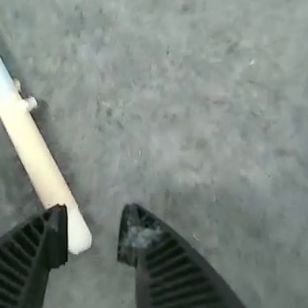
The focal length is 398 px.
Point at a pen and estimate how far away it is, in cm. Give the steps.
Pixel: (8, 109)
Opposite edges: (2, 122), (36, 105)
Span in pixels = √((36 − 2)² + (122 − 105)²) = 38 px
Actual span ≈ 1.7 cm
Depth = focal length × actual span ÷ span in pixels = 398 × 1.7 ÷ 38 = 17.8 cm
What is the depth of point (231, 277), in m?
0.151
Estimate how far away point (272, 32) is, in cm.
17.8
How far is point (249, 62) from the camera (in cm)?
17.5
